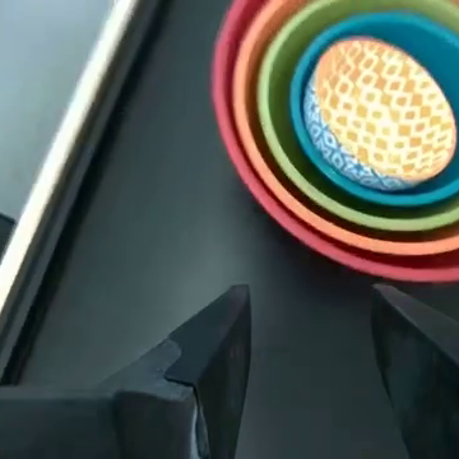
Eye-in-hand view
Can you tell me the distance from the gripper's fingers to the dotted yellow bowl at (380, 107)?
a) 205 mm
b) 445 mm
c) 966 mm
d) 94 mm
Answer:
a
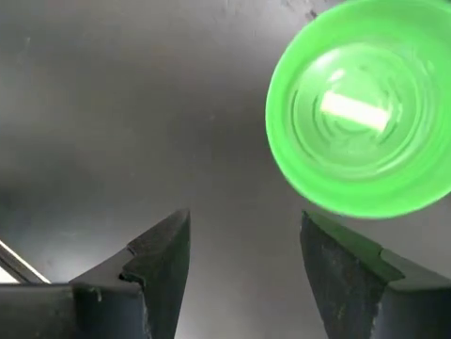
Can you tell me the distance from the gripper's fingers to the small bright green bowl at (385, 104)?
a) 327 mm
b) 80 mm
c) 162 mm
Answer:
c
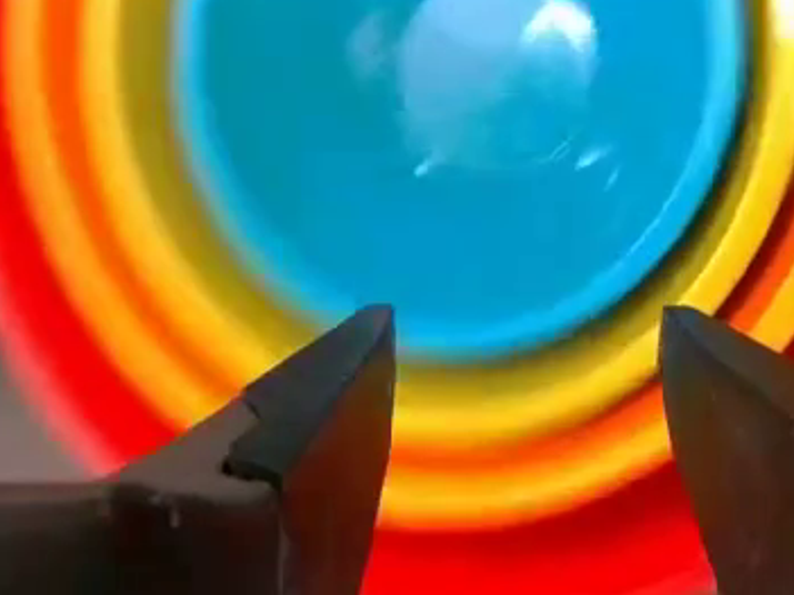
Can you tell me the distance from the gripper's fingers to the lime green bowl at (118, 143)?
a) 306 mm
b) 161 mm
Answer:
b
